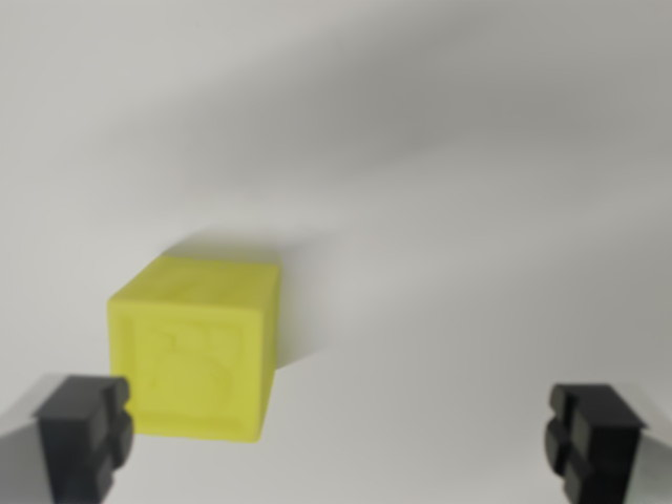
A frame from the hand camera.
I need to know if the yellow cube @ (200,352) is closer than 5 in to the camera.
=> No.
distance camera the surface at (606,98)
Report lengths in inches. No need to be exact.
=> Around 8 in.
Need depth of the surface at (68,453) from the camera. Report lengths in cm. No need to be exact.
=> Around 9 cm.
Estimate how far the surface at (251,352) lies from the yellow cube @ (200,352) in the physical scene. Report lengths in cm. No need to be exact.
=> Around 2 cm.
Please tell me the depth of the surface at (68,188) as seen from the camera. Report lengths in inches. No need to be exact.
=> Around 9 in.
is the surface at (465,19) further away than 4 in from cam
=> Yes.
